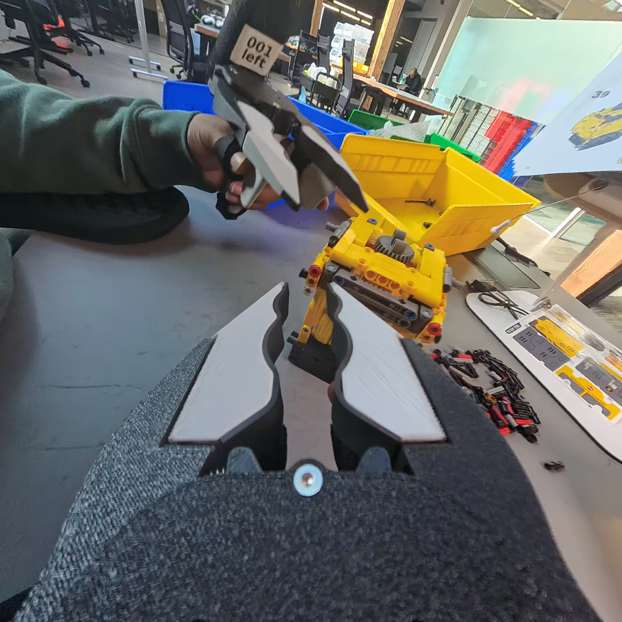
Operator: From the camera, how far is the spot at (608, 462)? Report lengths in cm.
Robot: Approx. 23.0 centimetres
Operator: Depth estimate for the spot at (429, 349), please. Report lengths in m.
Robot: Approx. 0.275 metres
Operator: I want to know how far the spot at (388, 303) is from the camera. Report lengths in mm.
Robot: Approx. 156 millimetres
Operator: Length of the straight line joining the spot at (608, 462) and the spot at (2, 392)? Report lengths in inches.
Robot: Approx. 18.2 inches
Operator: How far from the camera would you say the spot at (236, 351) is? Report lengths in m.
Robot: Approx. 0.088 metres
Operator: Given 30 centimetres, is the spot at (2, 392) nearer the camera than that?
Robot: Yes
